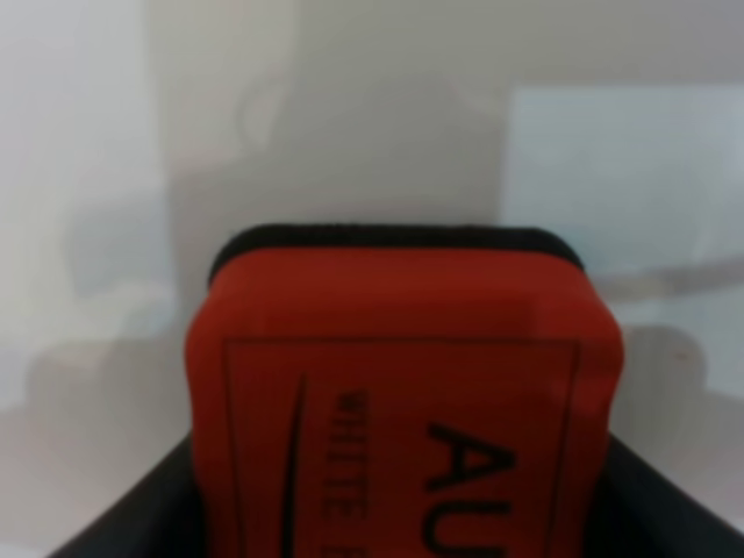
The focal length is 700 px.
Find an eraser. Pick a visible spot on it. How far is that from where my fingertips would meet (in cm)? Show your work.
Where the fingertips would meet: pixel (397, 463), depth: about 12.0 cm
Eraser: pixel (401, 431), depth: about 9.3 cm
Ahead = object depth - fingertip depth = 9.3 - 12.0 = -2.7 cm
Right of the fingertips: about 0.0 cm
Down from the fingertips: about -1.1 cm
Straight-line distance = sqrt(ahead^2 + right^2 + down^2) = sqrt((-2.7)^2 + 0.0^2 + (-1.1)^2) = 2.9 cm
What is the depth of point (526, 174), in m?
0.107
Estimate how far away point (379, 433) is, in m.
0.093
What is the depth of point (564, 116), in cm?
10.3
